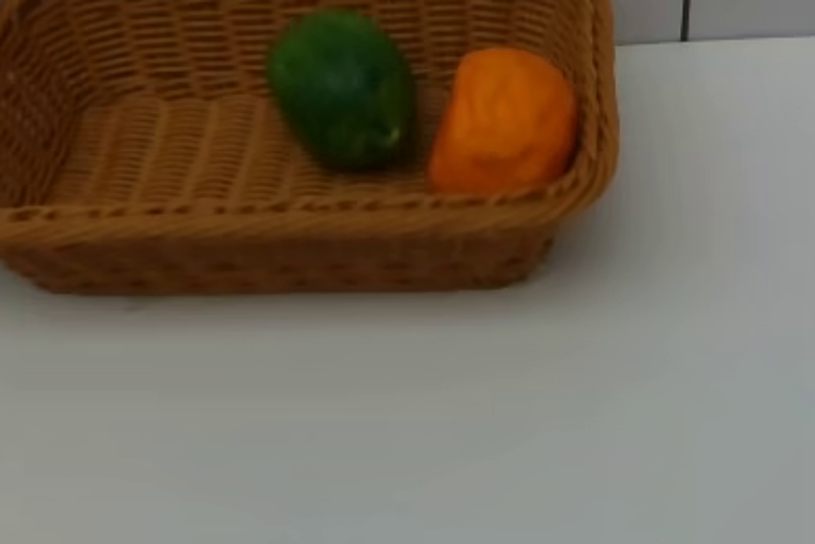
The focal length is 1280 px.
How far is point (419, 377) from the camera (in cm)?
52.7
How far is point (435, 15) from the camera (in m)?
0.638
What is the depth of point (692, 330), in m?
0.532
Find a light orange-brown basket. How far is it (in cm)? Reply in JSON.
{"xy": [110, 145], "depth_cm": 64.4}
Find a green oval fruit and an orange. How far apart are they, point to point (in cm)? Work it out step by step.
Green oval fruit: pixel (343, 82), depth ≈ 56.1 cm
Orange: pixel (511, 118), depth ≈ 50.8 cm
Offset across the image ≈ 7.5 cm
Depth offset = 56.1 - 50.8 = 5.3 cm
Distance = sqrt(offset across the image^2 + depth offset^2) = sqrt(7.5^2 + 5.3^2) = 9.2 cm
